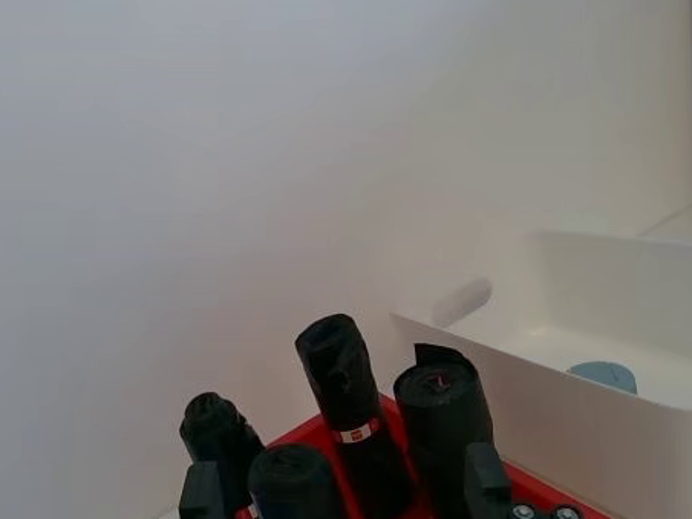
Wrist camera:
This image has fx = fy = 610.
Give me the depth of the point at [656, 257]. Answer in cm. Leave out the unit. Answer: 51.3
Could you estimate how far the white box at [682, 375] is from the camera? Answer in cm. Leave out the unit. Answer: 51.7
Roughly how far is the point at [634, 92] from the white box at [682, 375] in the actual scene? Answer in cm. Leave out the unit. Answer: 39.3
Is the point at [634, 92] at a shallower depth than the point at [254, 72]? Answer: No.
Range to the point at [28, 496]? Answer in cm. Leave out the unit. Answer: 46.3
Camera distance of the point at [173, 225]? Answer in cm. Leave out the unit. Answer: 49.3
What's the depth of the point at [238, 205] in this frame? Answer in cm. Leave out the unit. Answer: 51.9
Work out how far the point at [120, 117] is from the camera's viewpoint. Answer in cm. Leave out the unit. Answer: 45.9
